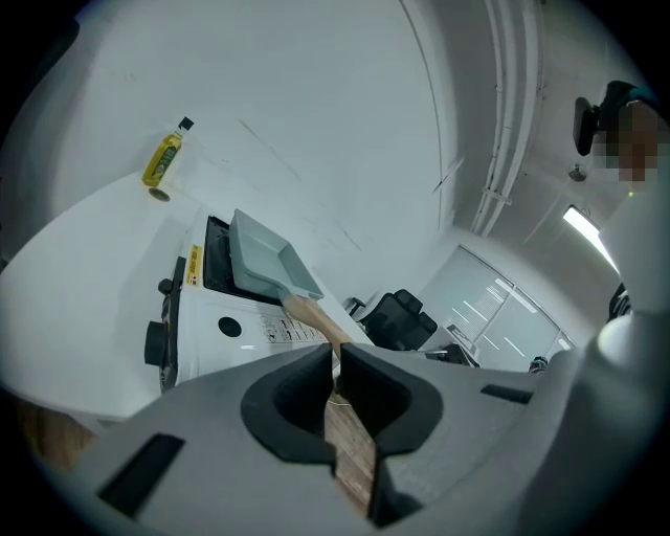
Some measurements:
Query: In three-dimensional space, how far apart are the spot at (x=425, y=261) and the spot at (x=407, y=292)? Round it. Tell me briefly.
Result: Close to 101 centimetres.
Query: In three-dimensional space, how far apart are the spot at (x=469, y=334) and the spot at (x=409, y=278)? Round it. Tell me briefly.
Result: Close to 126 centimetres.
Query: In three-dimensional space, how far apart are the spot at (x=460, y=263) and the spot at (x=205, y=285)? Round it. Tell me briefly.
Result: Close to 295 centimetres.
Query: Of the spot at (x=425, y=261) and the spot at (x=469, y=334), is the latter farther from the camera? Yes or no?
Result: no
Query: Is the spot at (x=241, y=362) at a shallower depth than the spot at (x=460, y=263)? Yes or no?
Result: yes
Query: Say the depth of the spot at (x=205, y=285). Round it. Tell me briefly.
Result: Approximately 14 centimetres.
